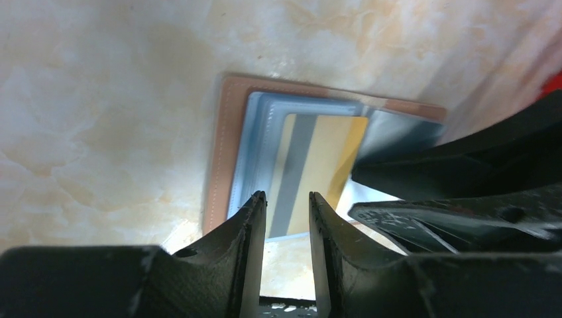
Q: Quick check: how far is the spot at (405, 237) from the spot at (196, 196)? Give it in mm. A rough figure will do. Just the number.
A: 127
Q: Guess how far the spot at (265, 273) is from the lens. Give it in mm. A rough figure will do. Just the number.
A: 225
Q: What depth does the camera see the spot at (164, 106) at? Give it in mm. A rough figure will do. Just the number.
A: 133
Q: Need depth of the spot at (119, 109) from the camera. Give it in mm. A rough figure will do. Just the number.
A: 126
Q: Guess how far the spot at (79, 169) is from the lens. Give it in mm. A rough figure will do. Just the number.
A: 133
